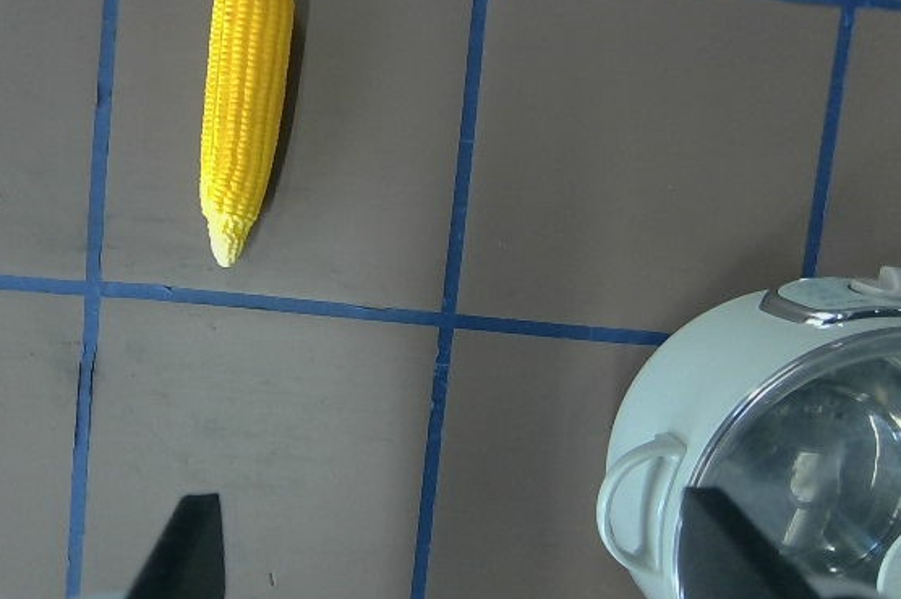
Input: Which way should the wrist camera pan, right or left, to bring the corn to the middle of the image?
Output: Left
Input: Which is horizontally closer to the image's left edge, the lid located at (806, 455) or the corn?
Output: The corn
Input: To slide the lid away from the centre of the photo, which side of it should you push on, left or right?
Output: Left
